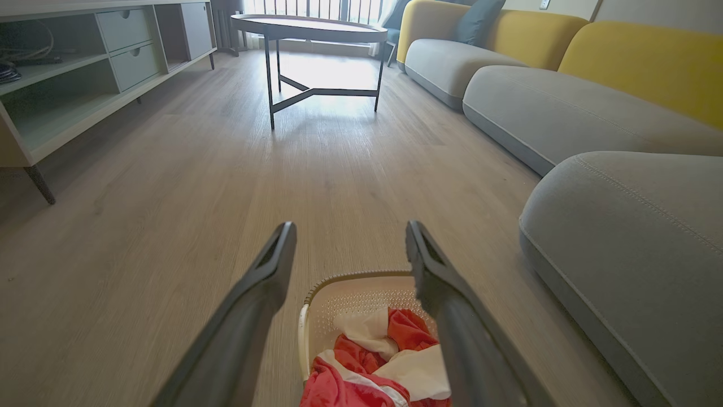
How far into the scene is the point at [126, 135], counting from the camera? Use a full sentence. Relative to the camera, the point at [126, 135] sits at a depth of 119.8 cm.
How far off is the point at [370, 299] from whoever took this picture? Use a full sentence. The range from the camera to the point at [370, 299] is 53.0 cm.
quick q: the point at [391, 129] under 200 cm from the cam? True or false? true
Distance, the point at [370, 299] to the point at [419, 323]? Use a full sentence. Taking depth into account, the point at [370, 299] and the point at [419, 323] are 11.1 cm apart.
